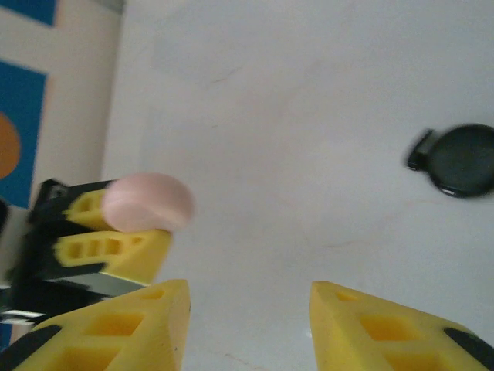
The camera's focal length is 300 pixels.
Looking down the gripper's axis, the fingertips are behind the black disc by 11 centimetres.
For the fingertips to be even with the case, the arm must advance 6 centimetres.
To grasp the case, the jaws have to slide left.
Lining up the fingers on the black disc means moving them 14 centimetres to the right and 0 centimetres up.
